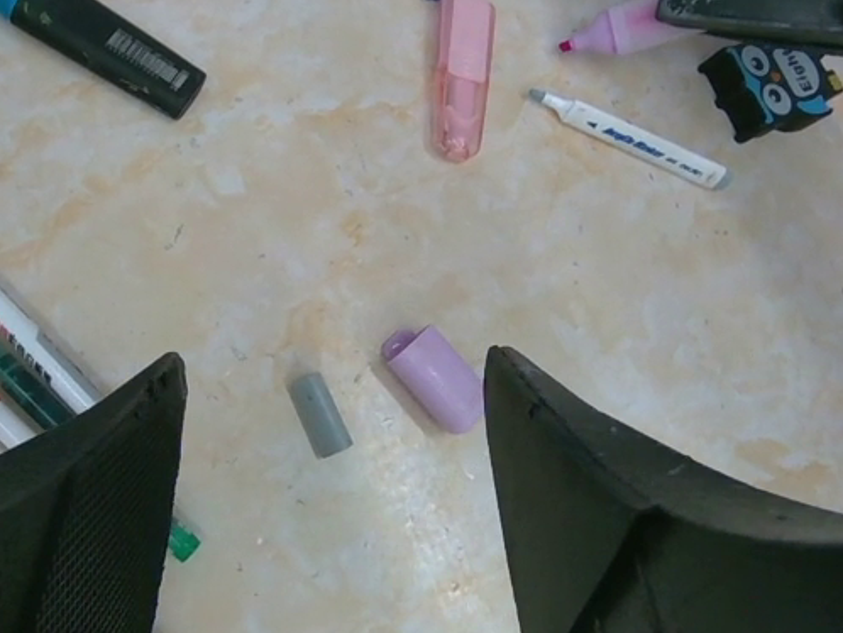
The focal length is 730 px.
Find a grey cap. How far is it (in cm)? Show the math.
Location: (315, 407)
Opposite edges: (302, 375), (335, 452)
Size in pixels = sqrt((335 - 302)^2 + (452 - 375)^2) = 84 px
True size: about 3.0 cm
Depth = focal length * true size / size in pixels = 730 * 3.0 / 84 = 26.1 cm
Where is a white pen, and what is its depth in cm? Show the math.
Location: (649, 148)
Opposite edges: (530, 93), (728, 183)
Size in pixels = sqrt((728 - 530)^2 + (183 - 93)^2) = 217 px
True size: about 11.1 cm
Depth = focal length * true size / size in pixels = 730 * 11.1 / 217 = 37.3 cm
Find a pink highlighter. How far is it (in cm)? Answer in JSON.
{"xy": [469, 17], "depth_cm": 33.9}
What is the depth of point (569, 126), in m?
0.35
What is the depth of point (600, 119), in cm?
34.6
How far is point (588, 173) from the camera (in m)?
0.35
